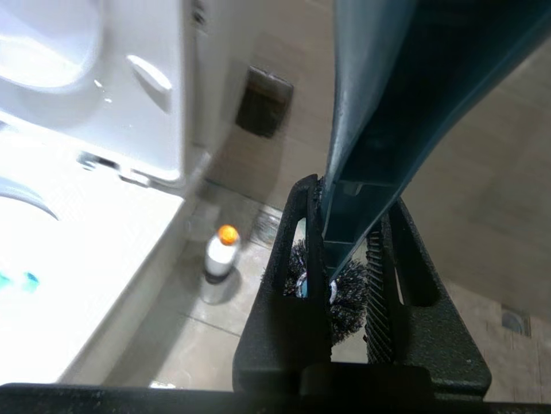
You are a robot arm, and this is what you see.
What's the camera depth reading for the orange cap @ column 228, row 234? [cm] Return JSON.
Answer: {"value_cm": 68}
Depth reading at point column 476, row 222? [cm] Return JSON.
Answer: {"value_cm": 81}
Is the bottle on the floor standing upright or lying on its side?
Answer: The bottle is standing upright.
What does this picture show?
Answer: A black gripper holds a dark blue-grey handled object near a black-bristled brush in a tiled bathroom, with a white toilet on the left and a bottle on the floor.
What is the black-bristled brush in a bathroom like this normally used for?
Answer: Scrubbing the toilet clean
